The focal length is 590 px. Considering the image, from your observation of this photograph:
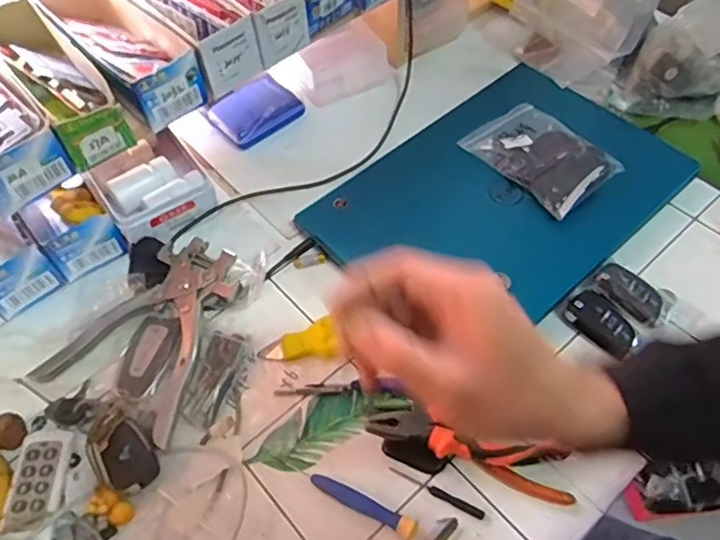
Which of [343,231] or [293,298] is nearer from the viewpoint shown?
[293,298]

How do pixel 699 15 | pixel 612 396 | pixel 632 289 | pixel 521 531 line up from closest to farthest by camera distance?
pixel 612 396
pixel 521 531
pixel 632 289
pixel 699 15

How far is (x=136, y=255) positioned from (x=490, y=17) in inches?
21.45

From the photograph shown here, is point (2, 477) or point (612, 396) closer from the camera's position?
point (612, 396)

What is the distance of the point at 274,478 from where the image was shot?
463 mm

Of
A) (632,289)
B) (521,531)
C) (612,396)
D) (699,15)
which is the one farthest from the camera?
(699,15)

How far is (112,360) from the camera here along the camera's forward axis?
526 millimetres

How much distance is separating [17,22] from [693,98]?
70.3cm

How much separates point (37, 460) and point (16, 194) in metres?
0.21

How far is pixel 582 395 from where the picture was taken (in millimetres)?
284

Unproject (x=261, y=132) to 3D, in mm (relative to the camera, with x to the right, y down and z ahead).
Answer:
(-109, -153, 659)

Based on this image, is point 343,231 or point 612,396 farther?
point 343,231

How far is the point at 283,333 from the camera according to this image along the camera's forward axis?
53.1 cm

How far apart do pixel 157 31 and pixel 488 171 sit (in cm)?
34.5

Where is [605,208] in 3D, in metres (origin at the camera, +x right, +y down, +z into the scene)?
(0.241, -0.060, 0.572)

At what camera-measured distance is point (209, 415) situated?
1.580ft

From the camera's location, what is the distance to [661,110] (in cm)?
66.0

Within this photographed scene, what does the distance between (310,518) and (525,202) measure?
0.35 metres

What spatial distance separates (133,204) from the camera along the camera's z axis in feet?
1.94

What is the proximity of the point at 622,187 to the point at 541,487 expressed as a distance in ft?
0.98

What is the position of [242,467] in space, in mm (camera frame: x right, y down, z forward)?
(-92, 155, 465)

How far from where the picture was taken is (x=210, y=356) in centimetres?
51.0

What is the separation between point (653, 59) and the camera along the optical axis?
648 mm
